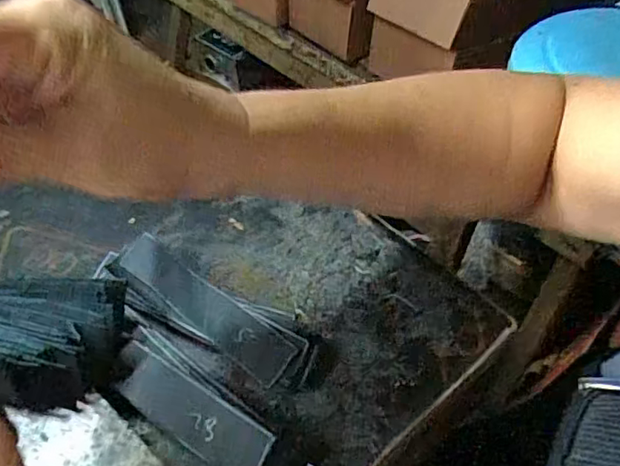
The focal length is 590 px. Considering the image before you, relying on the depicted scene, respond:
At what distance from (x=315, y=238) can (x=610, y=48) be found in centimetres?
47.3

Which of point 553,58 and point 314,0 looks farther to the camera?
point 314,0

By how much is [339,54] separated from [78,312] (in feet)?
2.898

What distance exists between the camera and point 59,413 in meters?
0.278

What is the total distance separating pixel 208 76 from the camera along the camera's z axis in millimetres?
1515

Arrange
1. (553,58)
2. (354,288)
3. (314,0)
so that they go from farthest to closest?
1. (314,0)
2. (553,58)
3. (354,288)

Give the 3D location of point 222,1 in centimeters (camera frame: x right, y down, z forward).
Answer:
(-18.6, -49.5, 126.0)

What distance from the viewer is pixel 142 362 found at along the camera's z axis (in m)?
0.297

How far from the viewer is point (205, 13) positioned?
132.2 cm

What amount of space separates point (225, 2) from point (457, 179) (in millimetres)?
1090

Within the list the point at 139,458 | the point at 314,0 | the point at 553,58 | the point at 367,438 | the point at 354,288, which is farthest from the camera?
the point at 314,0

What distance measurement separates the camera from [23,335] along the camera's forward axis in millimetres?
276

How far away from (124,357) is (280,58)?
3.267 feet

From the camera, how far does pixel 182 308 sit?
32.2 centimetres

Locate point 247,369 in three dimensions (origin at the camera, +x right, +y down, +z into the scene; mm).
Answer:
(-33, 71, 307)

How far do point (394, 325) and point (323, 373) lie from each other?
5.2 cm

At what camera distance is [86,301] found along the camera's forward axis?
0.295 meters

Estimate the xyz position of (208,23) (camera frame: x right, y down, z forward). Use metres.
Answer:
(-0.228, -0.471, 1.326)

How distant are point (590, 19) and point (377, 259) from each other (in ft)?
1.698

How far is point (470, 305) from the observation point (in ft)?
1.149

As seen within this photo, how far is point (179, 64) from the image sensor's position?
159.3cm

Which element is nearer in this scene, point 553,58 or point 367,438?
point 367,438
